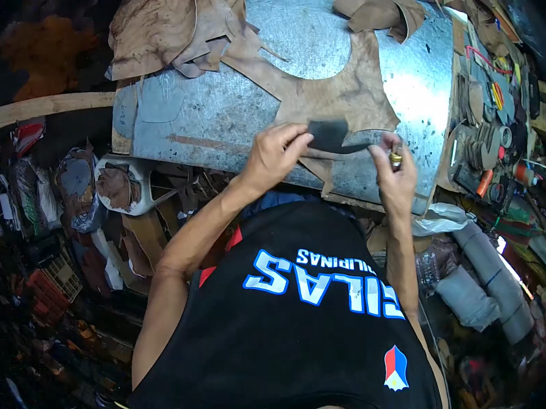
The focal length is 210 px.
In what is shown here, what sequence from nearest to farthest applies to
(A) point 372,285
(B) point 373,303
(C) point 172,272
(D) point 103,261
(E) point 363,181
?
(B) point 373,303 < (A) point 372,285 < (C) point 172,272 < (E) point 363,181 < (D) point 103,261

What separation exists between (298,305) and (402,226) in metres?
0.206

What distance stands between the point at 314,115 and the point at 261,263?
29.7 centimetres

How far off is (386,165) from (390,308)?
20.2 cm

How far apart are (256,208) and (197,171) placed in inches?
37.04

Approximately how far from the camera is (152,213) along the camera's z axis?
116.9cm

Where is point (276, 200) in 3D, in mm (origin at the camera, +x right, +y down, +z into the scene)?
(8, -10, 515)

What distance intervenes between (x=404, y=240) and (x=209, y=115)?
1.437 feet

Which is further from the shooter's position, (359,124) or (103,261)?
(103,261)

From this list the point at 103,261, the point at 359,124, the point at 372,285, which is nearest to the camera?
the point at 372,285

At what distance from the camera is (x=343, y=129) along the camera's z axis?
0.284 meters

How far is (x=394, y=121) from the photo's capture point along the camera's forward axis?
1.262 feet

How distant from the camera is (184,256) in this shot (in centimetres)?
32.1

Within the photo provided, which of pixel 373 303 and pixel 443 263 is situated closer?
pixel 373 303

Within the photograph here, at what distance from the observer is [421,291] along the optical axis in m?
1.339

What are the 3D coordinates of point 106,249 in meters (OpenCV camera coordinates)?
(-1.225, 0.332, 1.153)

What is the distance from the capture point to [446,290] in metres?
1.165

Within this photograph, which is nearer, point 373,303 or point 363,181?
point 373,303

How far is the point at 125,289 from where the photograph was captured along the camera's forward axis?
1.282m

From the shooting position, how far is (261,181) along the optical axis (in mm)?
301

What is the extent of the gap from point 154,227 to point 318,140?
121.0cm

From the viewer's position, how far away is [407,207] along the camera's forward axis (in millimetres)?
279

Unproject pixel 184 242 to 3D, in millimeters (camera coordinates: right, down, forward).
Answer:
(-146, 63, 320)
